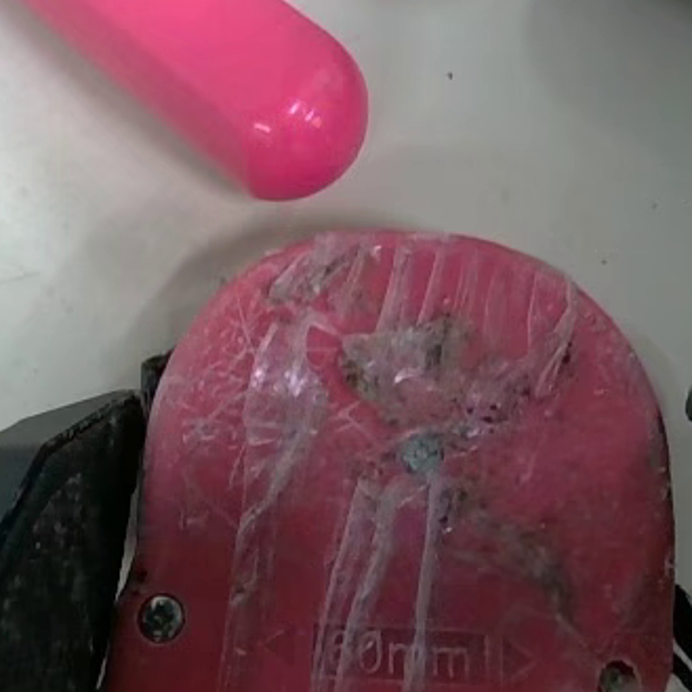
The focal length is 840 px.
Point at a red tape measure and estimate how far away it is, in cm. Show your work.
Position in the image: (396, 501)
Edge pixels: (142, 479), (671, 511)
Apparent span = sqrt((671 - 142)^2 + (511 - 479)^2) = 530 px
True span: about 5.4 cm
Depth = focal length * true span / apparent span = 840 * 5.4 / 530 = 8.6 cm
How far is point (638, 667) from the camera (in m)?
0.08
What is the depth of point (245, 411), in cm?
8.6
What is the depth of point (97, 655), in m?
0.08
